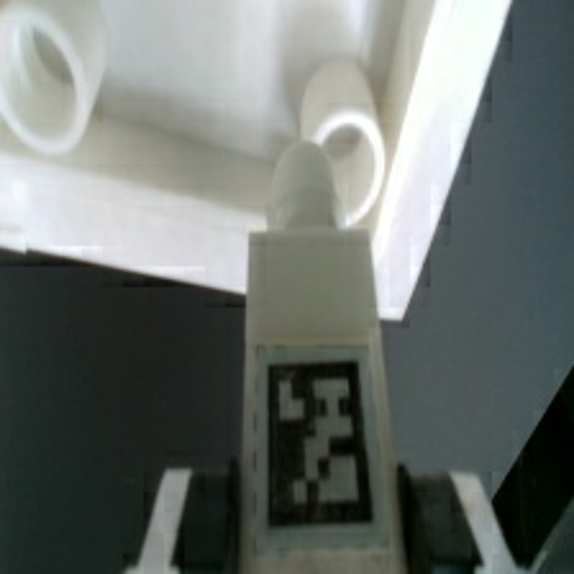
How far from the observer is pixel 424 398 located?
27.4 centimetres

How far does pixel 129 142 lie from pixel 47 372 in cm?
11.8

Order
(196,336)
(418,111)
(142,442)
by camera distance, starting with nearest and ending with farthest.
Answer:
(418,111) → (196,336) → (142,442)

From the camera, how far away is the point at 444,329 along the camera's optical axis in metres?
0.250

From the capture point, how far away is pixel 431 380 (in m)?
0.268

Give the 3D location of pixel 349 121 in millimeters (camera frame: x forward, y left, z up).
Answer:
(158, -23, 35)

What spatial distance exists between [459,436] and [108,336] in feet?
0.783

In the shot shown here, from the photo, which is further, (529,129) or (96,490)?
(96,490)

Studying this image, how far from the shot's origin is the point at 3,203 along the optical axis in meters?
0.162

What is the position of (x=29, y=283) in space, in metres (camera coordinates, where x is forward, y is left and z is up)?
(0.214, 0.138, 0.000)

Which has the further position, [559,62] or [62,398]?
[62,398]

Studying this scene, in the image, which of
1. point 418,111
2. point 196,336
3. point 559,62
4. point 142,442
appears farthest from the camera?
point 142,442

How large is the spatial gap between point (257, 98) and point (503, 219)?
139 mm

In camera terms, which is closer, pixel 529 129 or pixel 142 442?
pixel 529 129

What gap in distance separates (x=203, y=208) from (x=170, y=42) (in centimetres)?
4.1

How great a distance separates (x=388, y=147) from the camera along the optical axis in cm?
17.2

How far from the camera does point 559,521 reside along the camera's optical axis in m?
0.859

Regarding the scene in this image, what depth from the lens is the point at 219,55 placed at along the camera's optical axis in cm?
17.1

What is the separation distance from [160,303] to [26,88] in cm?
9.0

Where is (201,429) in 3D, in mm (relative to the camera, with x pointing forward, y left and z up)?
(270, 60, -55)

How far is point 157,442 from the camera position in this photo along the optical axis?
0.272 m

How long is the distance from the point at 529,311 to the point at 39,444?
31.4cm

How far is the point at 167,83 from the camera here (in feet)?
0.569
